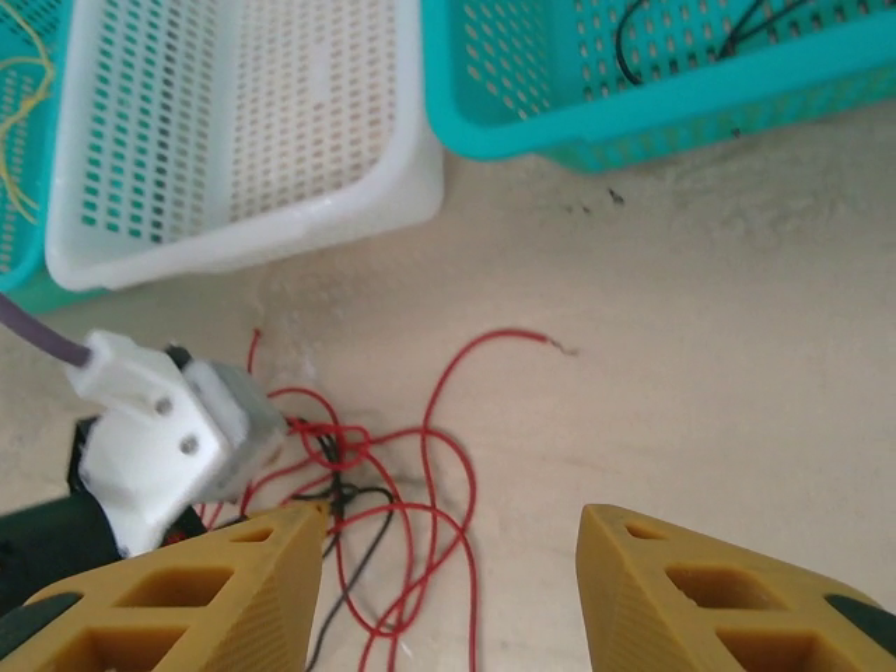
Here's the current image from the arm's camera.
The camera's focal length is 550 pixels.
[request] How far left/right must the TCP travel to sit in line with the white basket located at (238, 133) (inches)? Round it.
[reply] left 7 in
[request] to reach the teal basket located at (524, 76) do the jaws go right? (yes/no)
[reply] yes
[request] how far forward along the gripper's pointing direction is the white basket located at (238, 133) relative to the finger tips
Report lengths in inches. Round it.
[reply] 15 in
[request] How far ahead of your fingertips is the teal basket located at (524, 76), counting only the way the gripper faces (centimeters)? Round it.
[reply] 24 cm
